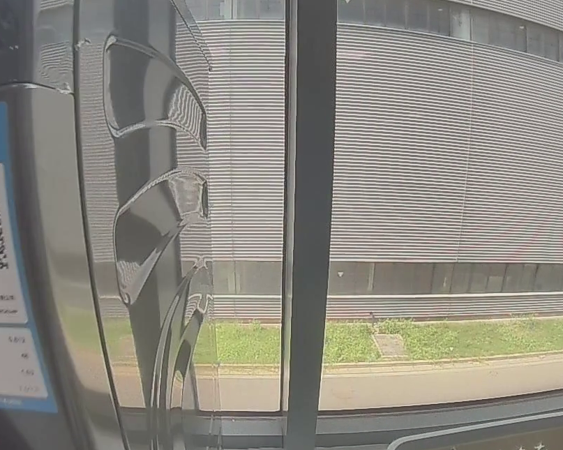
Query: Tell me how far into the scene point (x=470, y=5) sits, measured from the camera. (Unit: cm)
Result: About 69.5 cm.
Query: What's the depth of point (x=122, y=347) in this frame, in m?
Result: Approximately 0.156 m.
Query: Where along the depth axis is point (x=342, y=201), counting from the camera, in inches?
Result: Around 30.6 in.
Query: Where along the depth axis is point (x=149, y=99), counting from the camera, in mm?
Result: Somewhere near 207 mm.
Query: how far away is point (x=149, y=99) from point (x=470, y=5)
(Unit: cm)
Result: About 80.7 cm, straight-line.
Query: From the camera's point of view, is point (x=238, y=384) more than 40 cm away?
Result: Yes
